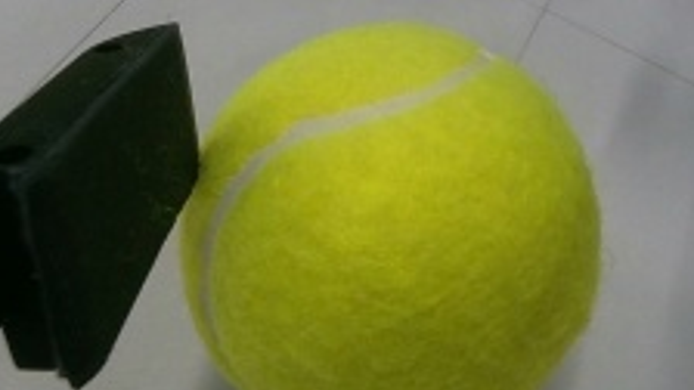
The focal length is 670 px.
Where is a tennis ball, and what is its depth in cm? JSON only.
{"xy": [391, 239], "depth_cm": 7.3}
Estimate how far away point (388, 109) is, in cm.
7.9
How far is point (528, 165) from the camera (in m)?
0.080
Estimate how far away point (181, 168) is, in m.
0.090
